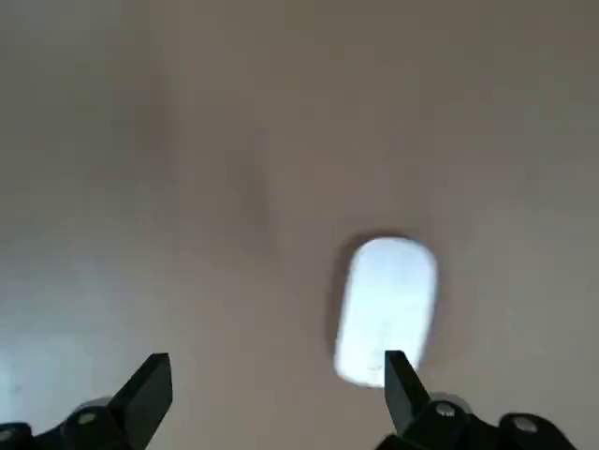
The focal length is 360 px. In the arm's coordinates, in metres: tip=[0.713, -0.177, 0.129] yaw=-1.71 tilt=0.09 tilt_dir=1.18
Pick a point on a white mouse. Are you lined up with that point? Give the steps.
White mouse: at (387, 308)
Going straight down, the gripper lands at: (303, 282)
Offset right in the picture ≈ 0.061 m
Offset up in the picture ≈ -0.014 m
Picture right, in the arm's axes = (cos(yaw), sin(yaw)) = (cos(-1.71), sin(-1.71)) = (-0.139, -0.990)
Picture up, in the arm's axes = (-sin(yaw), cos(yaw)) = (0.990, -0.139)
Move = offset right × picture right + offset up × picture up = 0.061 × (-0.139, -0.990) + (-0.014) × (0.990, -0.139) = (-0.022, -0.058) m
Target = tip + move = (0.713, -0.177) + (-0.022, -0.058) = (0.691, -0.235) m
Distance to move = √((-0.022)² + (-0.058)²) = 0.062 m
Lined up (within 0.02 m)? 0.062 ≥ 0.02, so no
